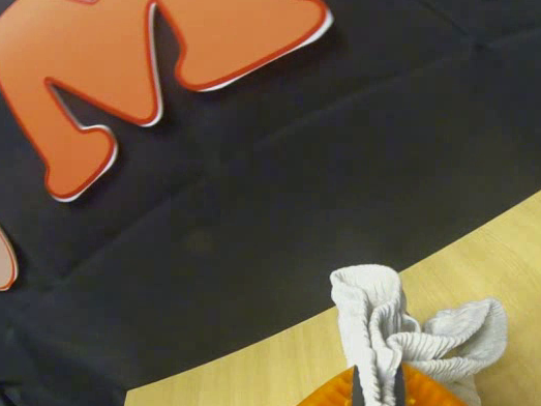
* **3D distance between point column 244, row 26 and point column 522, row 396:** 55.0 centimeters.
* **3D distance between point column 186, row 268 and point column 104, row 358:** 37.3 centimeters.
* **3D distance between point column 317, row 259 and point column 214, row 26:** 39.1 centimeters.
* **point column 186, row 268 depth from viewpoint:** 49.1 centimeters.
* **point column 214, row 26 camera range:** 31.9 centimeters.
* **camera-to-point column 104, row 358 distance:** 58.7 centimeters.
